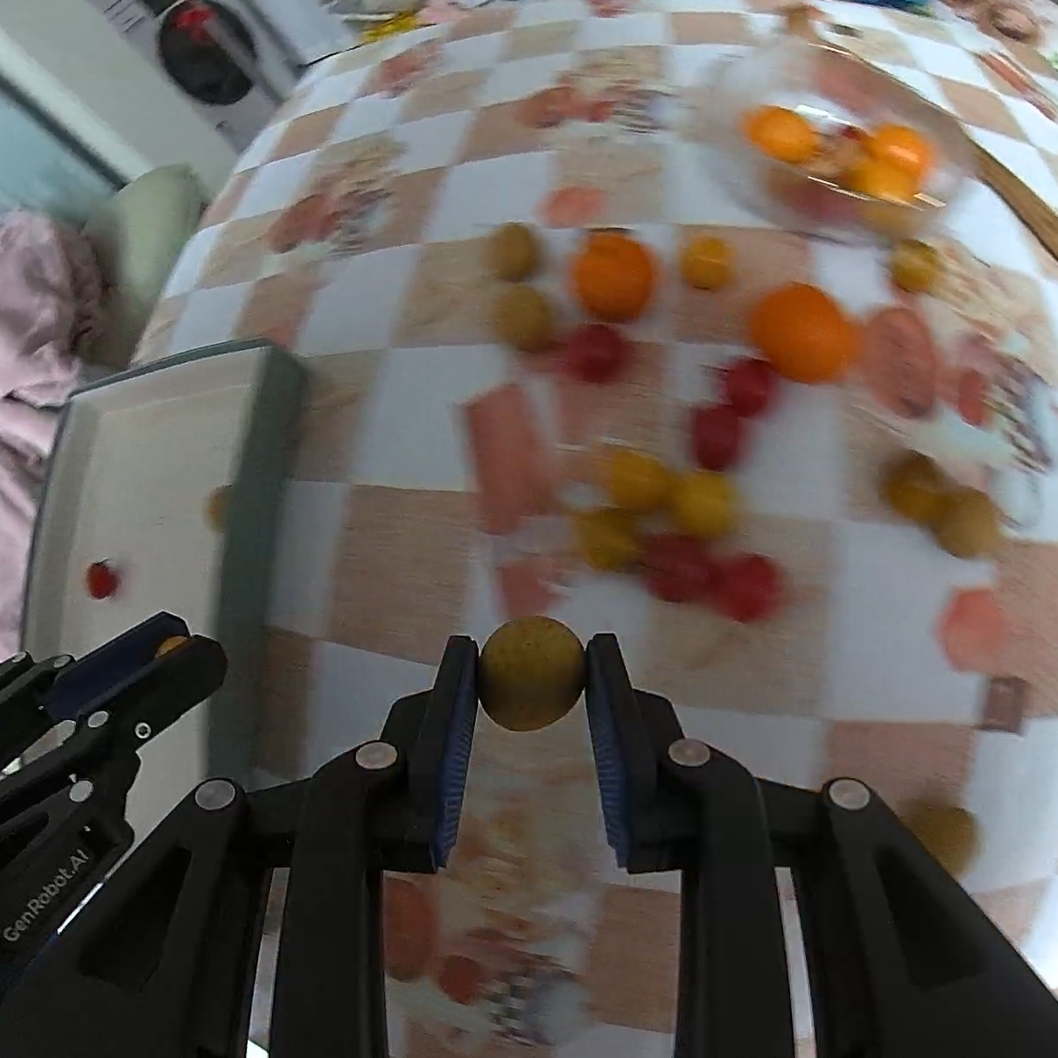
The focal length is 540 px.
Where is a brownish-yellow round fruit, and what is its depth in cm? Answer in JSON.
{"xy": [531, 684], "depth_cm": 10.8}
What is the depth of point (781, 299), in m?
0.152
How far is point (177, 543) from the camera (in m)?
0.236
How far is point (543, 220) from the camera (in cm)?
22.9
